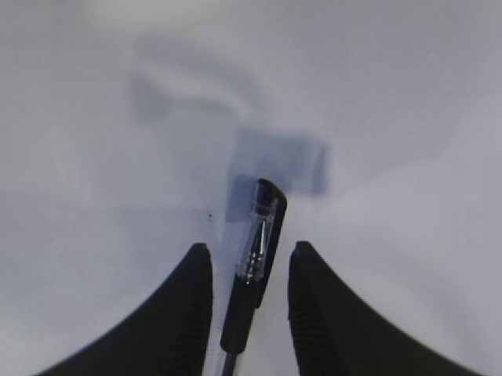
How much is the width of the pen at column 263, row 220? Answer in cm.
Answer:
1.2 centimetres
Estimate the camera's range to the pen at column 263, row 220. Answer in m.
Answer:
0.135 metres
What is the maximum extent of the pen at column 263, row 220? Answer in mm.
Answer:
67 millimetres
